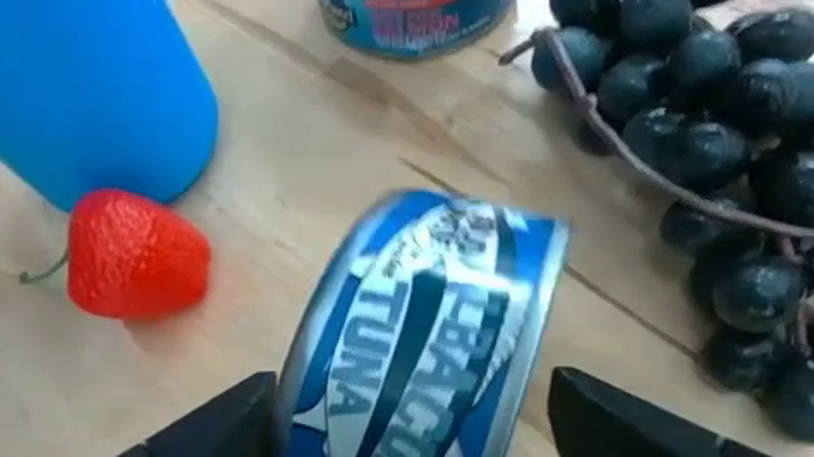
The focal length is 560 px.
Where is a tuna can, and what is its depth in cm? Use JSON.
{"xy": [411, 396], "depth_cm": 7.5}
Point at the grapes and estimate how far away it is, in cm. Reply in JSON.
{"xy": [728, 172], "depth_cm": 13.4}
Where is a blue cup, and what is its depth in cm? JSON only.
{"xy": [31, 85], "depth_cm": 14.0}
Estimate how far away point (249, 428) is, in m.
0.09
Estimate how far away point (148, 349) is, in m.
0.18
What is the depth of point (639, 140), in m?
0.15
